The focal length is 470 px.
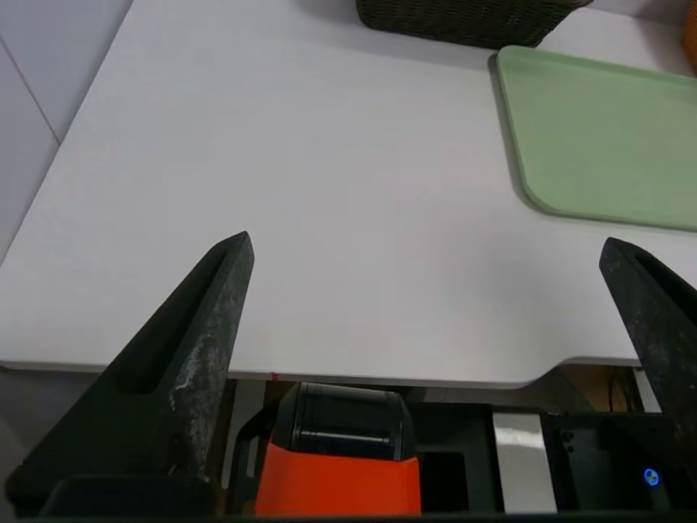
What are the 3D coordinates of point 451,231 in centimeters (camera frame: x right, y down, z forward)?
(9.6, -2.8, 42.4)

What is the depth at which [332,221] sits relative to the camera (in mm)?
417

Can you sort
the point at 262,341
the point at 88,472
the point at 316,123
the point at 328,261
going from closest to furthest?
1. the point at 88,472
2. the point at 262,341
3. the point at 328,261
4. the point at 316,123

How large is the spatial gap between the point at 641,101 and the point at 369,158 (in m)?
0.39

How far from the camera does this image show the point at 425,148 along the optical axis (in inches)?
18.87

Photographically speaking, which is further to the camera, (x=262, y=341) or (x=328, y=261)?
(x=328, y=261)

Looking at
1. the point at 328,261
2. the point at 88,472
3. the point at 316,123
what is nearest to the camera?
the point at 88,472

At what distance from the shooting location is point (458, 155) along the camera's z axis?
0.48 m

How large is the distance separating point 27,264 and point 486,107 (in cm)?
46.3

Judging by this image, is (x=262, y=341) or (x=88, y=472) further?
(x=262, y=341)

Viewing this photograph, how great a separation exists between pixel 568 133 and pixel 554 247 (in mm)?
170

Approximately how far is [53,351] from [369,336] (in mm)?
218

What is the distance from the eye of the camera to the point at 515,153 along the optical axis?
1.608 ft

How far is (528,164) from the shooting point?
478 mm

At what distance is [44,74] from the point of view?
40.4cm

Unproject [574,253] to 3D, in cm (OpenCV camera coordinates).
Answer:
(21.4, -0.7, 42.4)

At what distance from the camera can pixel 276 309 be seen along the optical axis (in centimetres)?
36.8

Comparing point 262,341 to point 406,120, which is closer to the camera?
point 262,341

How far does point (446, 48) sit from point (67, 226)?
0.46 m

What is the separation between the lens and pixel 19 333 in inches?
13.44

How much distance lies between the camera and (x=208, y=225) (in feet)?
1.32

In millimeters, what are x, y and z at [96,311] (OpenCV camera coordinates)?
(-181, 36, 355)

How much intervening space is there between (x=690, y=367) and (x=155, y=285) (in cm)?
35.7
